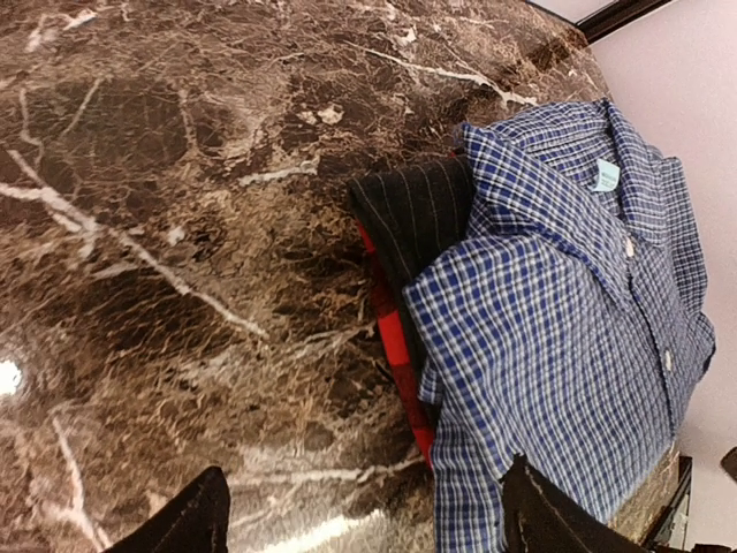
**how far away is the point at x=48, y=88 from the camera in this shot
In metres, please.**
0.138 metres.

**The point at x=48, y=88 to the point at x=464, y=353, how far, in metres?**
0.226 metres.

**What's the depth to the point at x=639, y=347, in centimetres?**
17.9 centimetres.

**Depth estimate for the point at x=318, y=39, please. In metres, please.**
0.214 metres.

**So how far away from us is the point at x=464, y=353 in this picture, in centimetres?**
13.5 centimetres.

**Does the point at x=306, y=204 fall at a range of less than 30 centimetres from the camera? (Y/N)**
Y.

